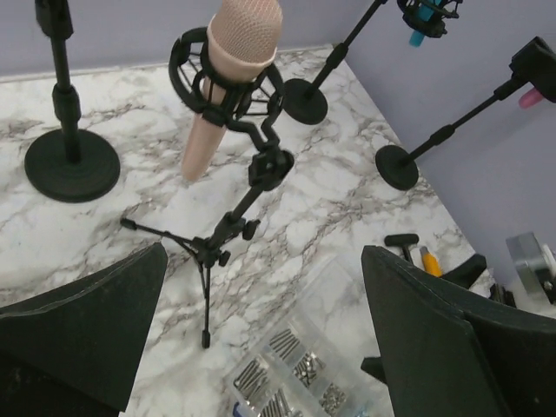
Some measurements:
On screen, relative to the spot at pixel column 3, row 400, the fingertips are higher.
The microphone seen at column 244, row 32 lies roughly 150 mm from the fingertips.
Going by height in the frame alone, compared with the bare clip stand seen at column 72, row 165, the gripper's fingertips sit lower.
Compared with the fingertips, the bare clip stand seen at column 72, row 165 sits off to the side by 263 mm left.
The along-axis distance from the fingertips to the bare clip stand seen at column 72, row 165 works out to 247 mm.
